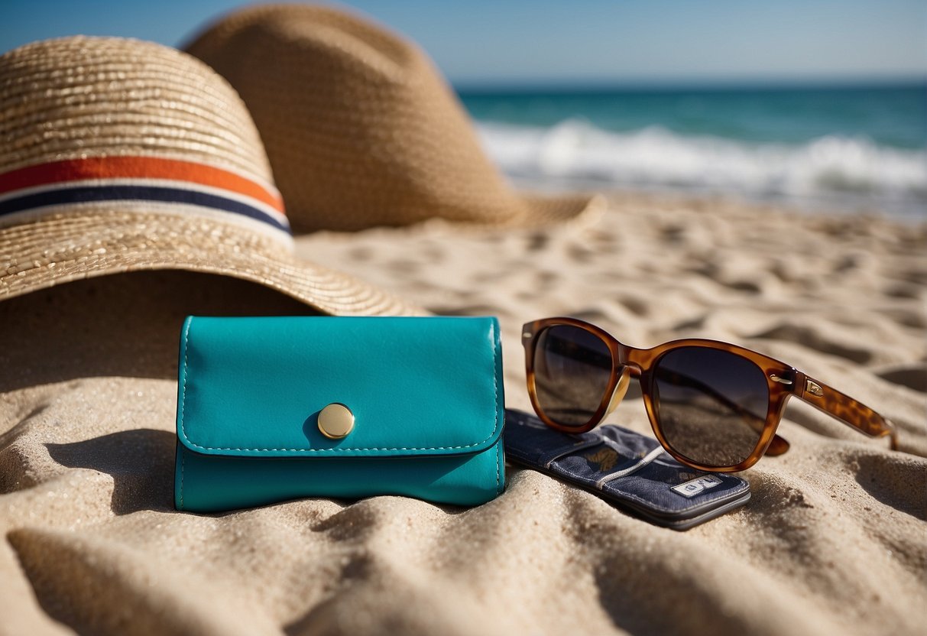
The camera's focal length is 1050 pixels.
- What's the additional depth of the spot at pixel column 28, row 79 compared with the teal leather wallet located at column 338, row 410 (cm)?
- 11.8 centimetres
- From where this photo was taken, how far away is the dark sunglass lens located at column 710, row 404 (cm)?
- 47.8 centimetres
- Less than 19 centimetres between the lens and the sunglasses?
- no
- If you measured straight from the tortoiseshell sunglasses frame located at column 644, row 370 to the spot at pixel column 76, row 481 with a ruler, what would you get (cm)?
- 24.7 centimetres
